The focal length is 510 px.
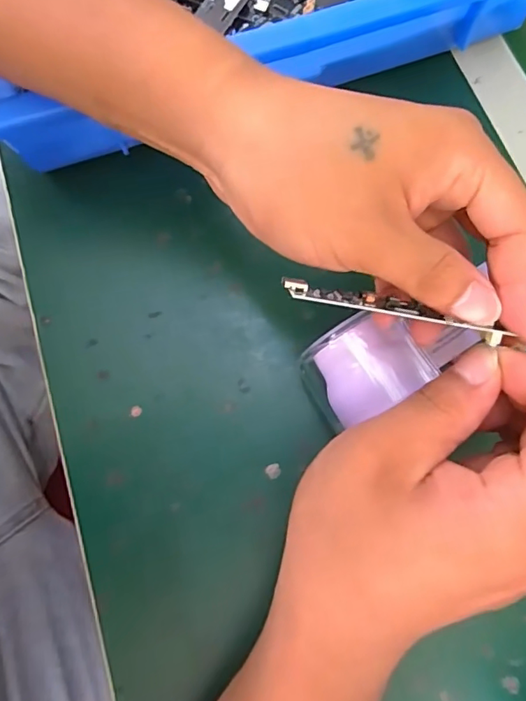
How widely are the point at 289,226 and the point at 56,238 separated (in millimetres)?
186

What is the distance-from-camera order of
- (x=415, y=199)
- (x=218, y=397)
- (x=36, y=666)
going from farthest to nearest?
(x=36, y=666) → (x=218, y=397) → (x=415, y=199)

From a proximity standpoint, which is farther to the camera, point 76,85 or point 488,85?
point 488,85

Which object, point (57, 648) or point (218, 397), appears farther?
point (57, 648)

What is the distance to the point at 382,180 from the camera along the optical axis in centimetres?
15.9

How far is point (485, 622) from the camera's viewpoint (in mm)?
262

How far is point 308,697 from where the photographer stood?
0.641ft

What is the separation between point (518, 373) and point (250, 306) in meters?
0.151

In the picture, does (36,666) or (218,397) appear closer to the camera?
(218,397)

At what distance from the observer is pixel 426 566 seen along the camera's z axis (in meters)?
0.168

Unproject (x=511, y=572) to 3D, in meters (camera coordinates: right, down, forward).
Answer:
(0.076, 0.065, 0.164)

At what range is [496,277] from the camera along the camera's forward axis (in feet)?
0.603

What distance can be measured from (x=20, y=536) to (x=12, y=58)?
0.347m

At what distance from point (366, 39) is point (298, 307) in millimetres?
153

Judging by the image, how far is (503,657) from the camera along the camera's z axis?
258 millimetres

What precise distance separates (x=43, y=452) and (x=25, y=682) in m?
0.168

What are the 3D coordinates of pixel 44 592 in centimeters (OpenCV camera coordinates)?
(-15.3, 16.5, 42.0)

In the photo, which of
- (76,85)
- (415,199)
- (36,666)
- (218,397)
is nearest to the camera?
(415,199)

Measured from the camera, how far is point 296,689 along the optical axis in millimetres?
197

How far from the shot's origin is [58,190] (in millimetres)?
305

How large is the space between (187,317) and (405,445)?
0.489ft

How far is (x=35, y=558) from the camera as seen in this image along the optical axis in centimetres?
42.6

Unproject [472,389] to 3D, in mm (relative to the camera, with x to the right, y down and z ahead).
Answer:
(78, 13, 188)
